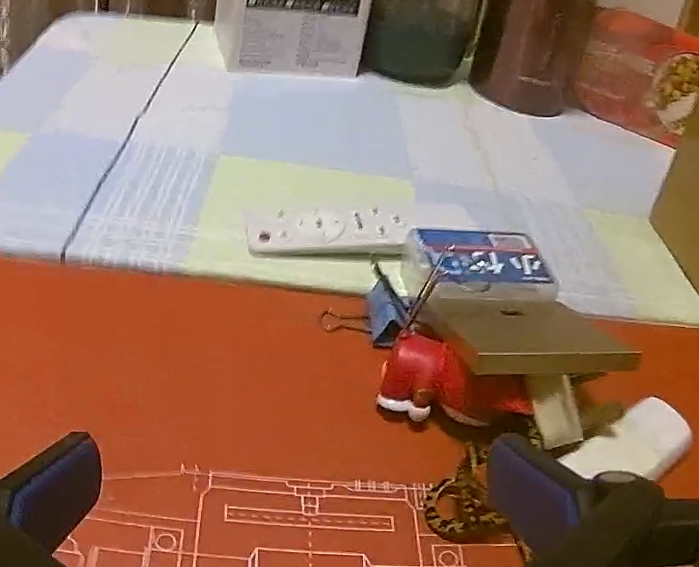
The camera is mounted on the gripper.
Check if the point at <259, 429> is closer to camera than the point at <552, 109>.
Yes.

What's the length of the vector from the point at <679, 325> to the point at <322, 142>? Use a full sentence.
The 3D distance between the point at <679, 325> and the point at <322, 142> comes to 305 millimeters.

Between the point at <606, 124> and the point at <576, 225>, which is nearer the lens? Use a full sentence.
Of the point at <606, 124> and the point at <576, 225>, the one nearer the lens is the point at <576, 225>.

Work out whether the point at <322, 142> or the point at <679, 325> is the more distant one. Use a full sentence.
From the camera's viewpoint, the farther of the point at <322, 142> and the point at <679, 325> is the point at <322, 142>.

Compute the norm of the vector from the point at <348, 9> to the point at <606, 124>. Use a full sentence.
The actual distance between the point at <348, 9> and the point at <606, 124> is close to 314 millimeters.

depth from camera for the point at <348, 9>
Use a full sentence.
The depth of the point at <348, 9> is 588 millimeters.

Measure the straight-line distance from the point at <552, 109> to the point at <576, 225>. Use a full sentence.
Measured point to point, the point at <552, 109> and the point at <576, 225> are 221 millimeters apart.

